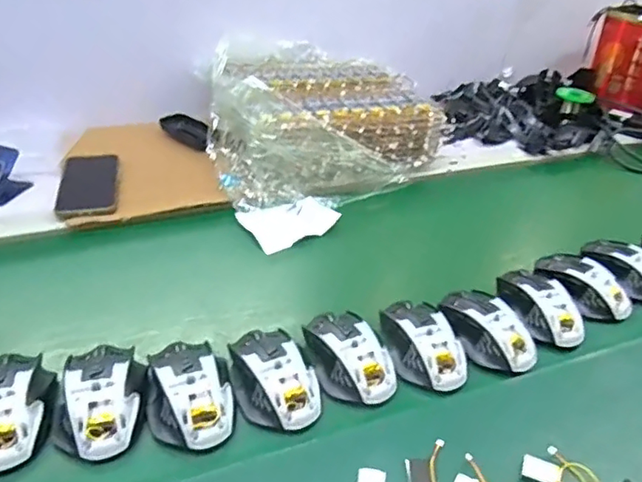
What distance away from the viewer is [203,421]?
479mm

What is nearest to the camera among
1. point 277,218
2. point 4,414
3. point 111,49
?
point 4,414

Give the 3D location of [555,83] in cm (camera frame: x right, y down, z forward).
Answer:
(47.6, -32.1, 112.7)

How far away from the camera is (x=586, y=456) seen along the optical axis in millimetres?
495

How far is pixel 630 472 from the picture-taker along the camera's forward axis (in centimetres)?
48.7

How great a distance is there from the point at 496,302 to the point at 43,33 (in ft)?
3.014

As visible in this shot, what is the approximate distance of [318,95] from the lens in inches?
34.73

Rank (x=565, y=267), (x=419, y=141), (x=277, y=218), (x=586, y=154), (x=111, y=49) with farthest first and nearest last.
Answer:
(x=111, y=49)
(x=586, y=154)
(x=419, y=141)
(x=277, y=218)
(x=565, y=267)

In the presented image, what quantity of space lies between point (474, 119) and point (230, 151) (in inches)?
20.18

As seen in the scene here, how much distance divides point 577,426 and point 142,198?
630 millimetres

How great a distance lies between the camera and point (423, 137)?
872mm

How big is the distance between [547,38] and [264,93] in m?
0.759

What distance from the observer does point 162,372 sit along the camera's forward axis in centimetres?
49.9

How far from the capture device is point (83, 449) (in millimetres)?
462

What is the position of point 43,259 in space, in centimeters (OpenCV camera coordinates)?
(-35.4, 2.4, 71.8)

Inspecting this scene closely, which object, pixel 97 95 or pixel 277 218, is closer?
pixel 277 218

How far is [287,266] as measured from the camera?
29.48 inches

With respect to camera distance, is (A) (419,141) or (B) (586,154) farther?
(B) (586,154)

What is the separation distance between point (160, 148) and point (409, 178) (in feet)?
1.328

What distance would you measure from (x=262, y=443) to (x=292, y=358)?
7.9 centimetres

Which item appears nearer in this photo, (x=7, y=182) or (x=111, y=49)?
(x=7, y=182)

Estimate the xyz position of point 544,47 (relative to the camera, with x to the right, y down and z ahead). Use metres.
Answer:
(0.478, -0.414, 1.189)

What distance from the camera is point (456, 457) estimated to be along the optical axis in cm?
46.8
